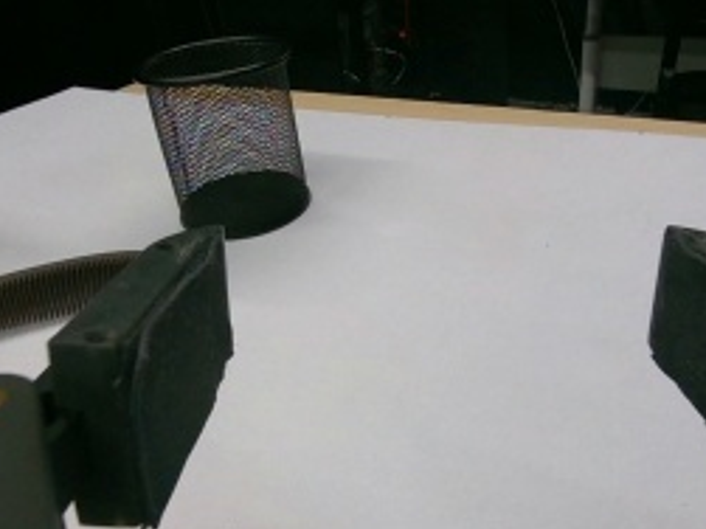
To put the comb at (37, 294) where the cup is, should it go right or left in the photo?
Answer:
right
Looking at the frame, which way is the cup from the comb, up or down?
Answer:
up
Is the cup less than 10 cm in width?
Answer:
yes
